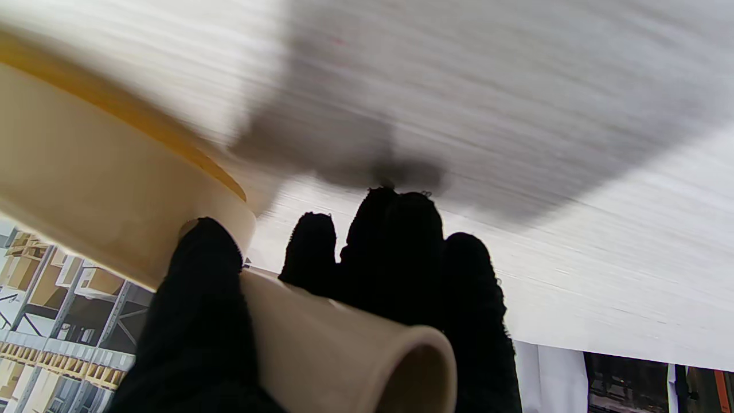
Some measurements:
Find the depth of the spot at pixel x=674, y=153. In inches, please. The camera is 2.7 in from the spot at pixel x=674, y=153.
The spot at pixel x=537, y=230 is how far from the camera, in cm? Its depth is about 12.5 cm.
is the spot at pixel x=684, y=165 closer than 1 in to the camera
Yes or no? no
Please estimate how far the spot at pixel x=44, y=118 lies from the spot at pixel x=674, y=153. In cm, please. Approximately 15.6 cm.
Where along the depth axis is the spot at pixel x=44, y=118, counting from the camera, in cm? I'd estimate 8.3 cm.
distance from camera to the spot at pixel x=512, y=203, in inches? Roughly 4.4 in.
